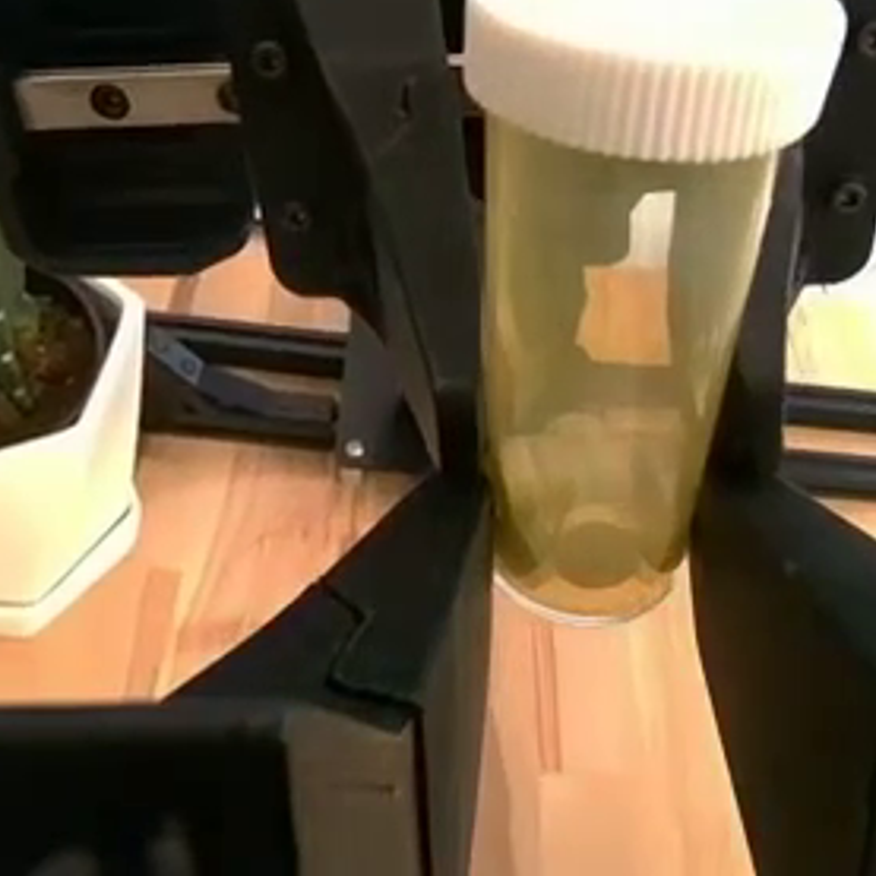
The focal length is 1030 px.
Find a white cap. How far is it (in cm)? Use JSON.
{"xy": [649, 33], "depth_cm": 6.9}
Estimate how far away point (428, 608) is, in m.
0.070
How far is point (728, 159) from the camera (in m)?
0.072
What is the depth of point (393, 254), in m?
0.126
